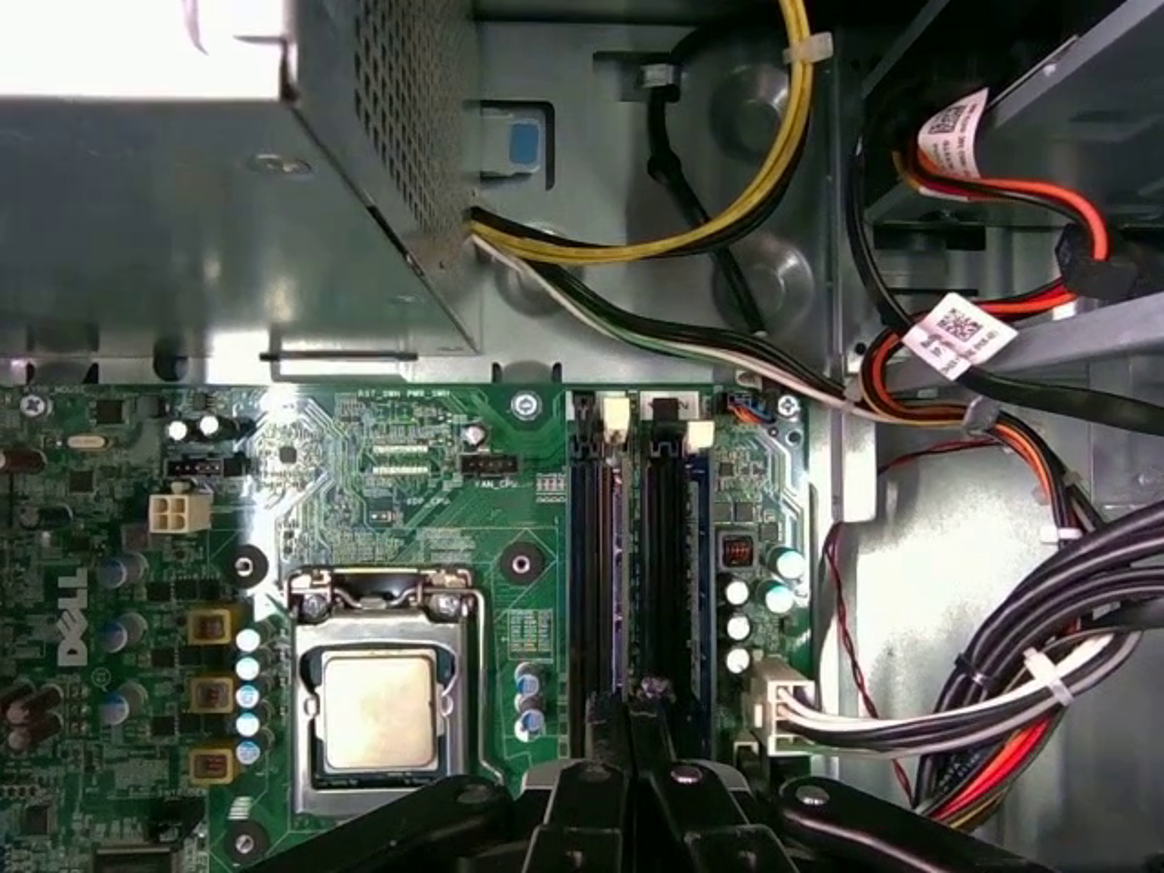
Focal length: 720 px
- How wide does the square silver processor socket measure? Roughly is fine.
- 3 cm
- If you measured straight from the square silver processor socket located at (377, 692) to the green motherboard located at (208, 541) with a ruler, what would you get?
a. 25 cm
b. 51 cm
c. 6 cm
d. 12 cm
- c.
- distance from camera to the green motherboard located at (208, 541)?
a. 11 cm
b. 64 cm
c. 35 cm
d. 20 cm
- d.
